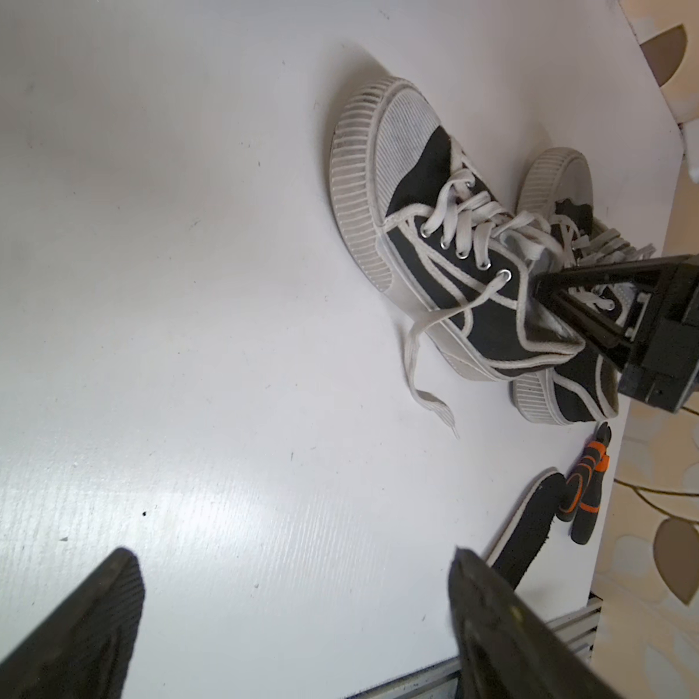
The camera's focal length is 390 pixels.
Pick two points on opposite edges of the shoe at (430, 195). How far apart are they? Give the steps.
Actual size ≈ 22.2 cm
Edge pixels: (380, 80), (511, 378)
Apparent size = √((511 − 380)² + (378 − 80)²) = 326 px
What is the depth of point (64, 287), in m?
0.18
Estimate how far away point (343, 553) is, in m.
0.29
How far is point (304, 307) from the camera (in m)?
0.25
